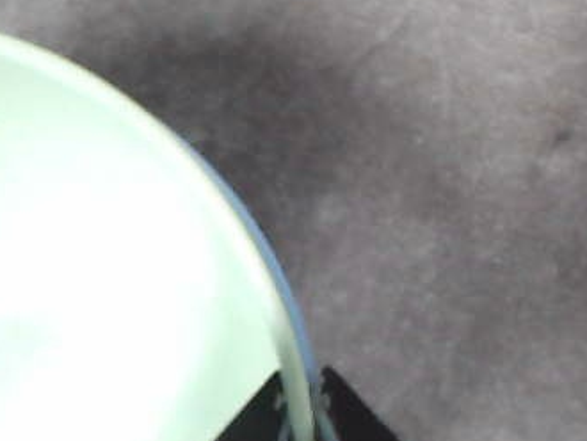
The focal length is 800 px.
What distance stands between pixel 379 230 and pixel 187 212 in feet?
0.183

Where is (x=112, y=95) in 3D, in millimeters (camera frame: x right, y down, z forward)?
(-27, -19, 121)

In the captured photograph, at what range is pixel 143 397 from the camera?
16.8 cm

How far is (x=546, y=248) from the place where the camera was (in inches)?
7.16

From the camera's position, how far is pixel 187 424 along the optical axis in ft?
0.534

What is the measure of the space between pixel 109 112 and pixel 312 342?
8.5cm

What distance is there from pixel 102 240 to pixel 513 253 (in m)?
0.092

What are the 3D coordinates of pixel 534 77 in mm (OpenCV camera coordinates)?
(56, -33, 185)

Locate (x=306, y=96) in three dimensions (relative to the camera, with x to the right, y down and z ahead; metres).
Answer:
(0.003, -0.030, 0.195)

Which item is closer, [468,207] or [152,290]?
[152,290]

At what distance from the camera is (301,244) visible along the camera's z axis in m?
0.193

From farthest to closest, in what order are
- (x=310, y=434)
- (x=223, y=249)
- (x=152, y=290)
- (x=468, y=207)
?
(x=468, y=207) > (x=152, y=290) > (x=223, y=249) > (x=310, y=434)

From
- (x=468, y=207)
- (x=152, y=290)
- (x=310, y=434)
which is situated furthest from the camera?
(x=468, y=207)

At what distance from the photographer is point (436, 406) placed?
0.184 metres

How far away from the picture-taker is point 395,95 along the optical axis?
19.1cm

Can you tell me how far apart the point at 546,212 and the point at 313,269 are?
55mm

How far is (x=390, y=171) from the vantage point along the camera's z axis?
19.0 centimetres

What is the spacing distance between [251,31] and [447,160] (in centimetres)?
5.8

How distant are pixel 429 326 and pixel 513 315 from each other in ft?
0.062

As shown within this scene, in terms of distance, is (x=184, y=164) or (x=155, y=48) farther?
(x=155, y=48)

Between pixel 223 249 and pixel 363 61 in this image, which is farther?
pixel 363 61

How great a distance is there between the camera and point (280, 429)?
0.107 metres

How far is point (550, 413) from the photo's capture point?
0.179 metres
